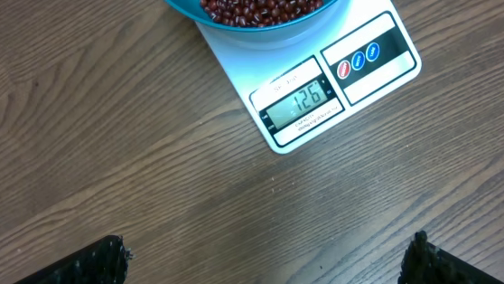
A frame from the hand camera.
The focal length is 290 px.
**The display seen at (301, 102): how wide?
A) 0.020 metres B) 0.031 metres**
A) 0.020 metres

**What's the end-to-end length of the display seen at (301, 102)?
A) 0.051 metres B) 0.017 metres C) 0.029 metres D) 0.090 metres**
A) 0.051 metres

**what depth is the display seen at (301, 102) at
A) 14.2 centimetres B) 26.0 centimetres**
B) 26.0 centimetres

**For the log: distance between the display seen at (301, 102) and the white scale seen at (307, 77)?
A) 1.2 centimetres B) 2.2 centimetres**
B) 2.2 centimetres

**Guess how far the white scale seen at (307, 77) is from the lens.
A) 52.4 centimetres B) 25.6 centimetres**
B) 25.6 centimetres

